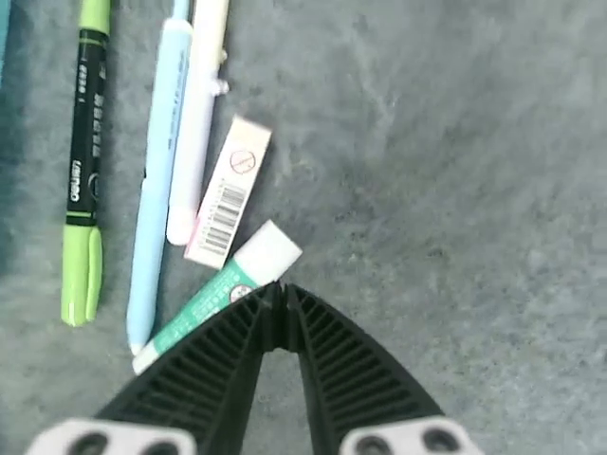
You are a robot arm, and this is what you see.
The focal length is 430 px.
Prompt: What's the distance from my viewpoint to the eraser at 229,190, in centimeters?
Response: Approximately 17.1 cm.

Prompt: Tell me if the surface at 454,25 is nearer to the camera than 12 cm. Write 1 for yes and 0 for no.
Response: 0

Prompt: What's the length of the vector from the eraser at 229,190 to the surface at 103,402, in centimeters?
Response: Somewhere around 11.0 cm.

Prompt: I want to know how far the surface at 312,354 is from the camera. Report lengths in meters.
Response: The camera is 0.099 m from the surface at 312,354.

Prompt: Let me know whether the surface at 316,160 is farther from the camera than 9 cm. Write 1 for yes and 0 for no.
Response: 1

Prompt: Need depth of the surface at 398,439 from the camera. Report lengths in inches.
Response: Around 2.8 in.

